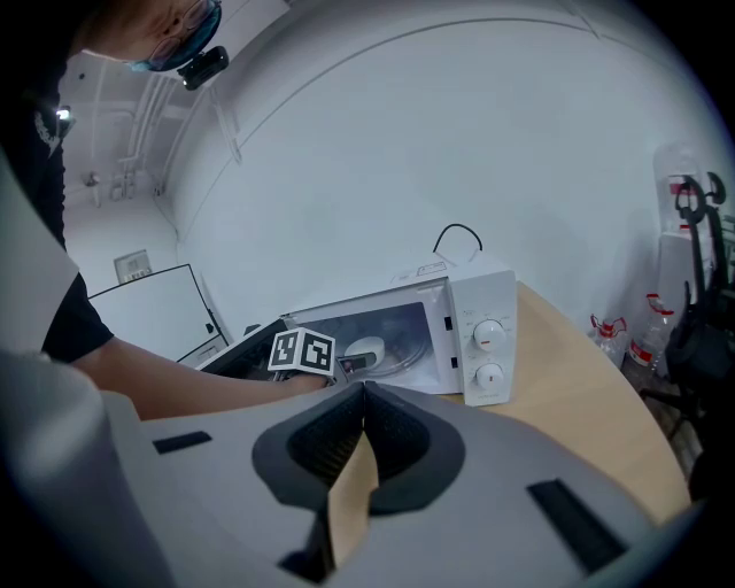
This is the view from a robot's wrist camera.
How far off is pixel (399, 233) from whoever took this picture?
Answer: 0.726 m
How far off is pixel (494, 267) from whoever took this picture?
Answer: 0.190 m
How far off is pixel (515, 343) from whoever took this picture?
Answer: 0.182 m
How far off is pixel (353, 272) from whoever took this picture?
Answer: 0.868 m
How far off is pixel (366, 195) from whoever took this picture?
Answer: 0.708 m
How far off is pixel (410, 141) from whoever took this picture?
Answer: 0.566 m
